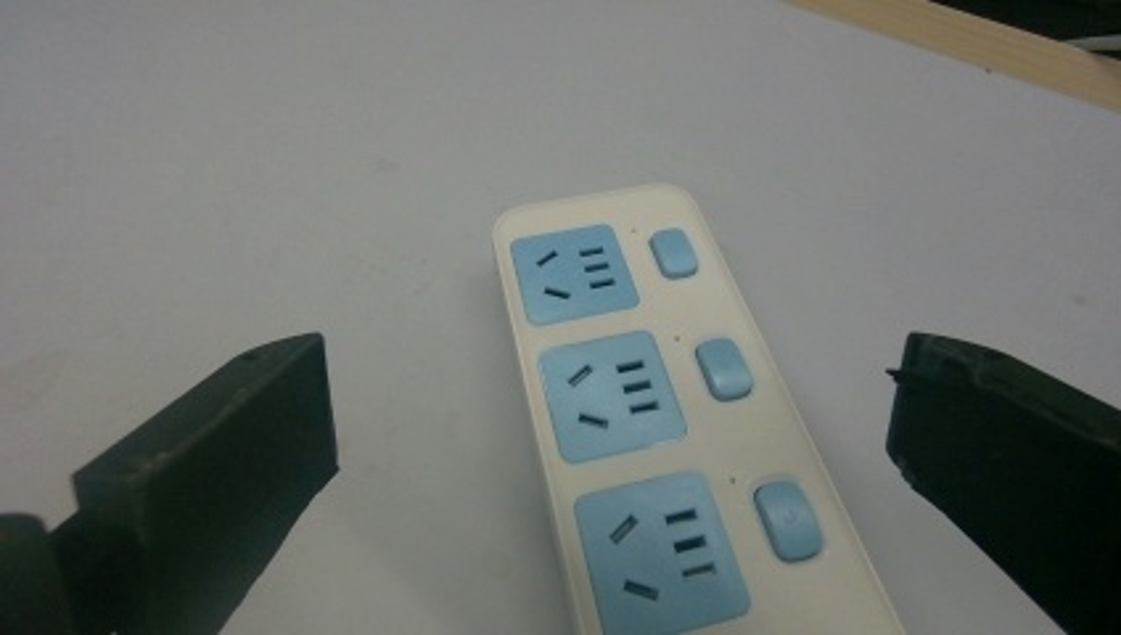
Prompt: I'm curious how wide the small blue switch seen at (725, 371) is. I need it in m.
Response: Roughly 0.012 meters

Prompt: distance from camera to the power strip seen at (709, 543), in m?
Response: Roughly 0.135 meters

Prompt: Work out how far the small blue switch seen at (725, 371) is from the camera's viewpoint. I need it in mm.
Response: Roughly 158 millimeters

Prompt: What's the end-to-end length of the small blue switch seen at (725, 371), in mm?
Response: Roughly 18 millimeters

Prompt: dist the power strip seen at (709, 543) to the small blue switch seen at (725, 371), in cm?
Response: Roughly 4.6 centimeters

